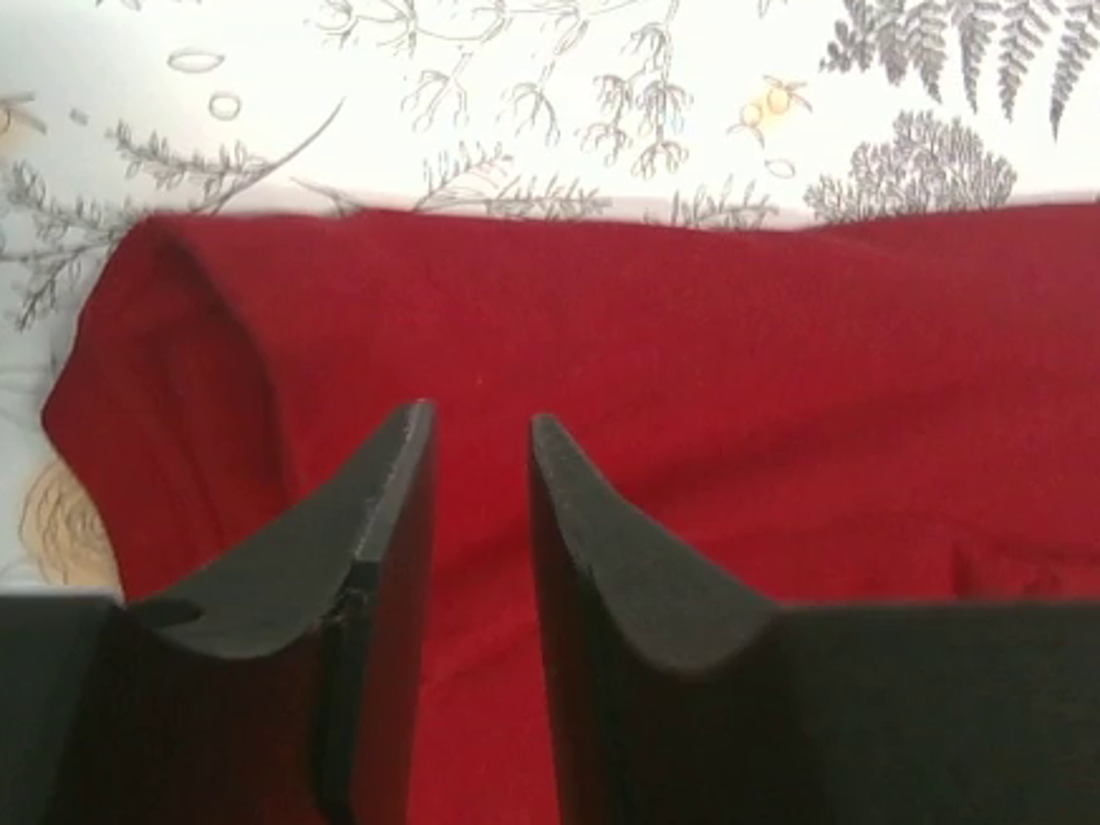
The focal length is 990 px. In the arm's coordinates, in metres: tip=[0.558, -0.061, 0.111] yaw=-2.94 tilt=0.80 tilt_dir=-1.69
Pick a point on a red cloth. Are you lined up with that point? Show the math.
Red cloth: pixel (1048, 397)
Going straight down, the gripper lands at: (369, 350)
Error right in the picture ~ 0.202 m
Error up in the picture ~ -0.024 m
Picture right, in the arm's axes = (cos(yaw), sin(yaw)) = (cos(-2.94), sin(-2.94)) = (-0.980, -0.200)
Picture up, in the arm's axes = (-sin(yaw), cos(yaw)) = (0.200, -0.980)
Move = error right * picture right + error up * picture up = 0.202 * (-0.980, -0.200) + (-0.024) * (0.200, -0.980) = (-0.203, -0.017) m
Target = tip + move = (0.558, -0.061) + (-0.203, -0.017) = (0.355, -0.078) m
Distance to move = sqrt((-0.203)**2 + (-0.017)**2) = 0.204 m
Lined up (within 0.02 m)? 0.204 >= 0.02, so no
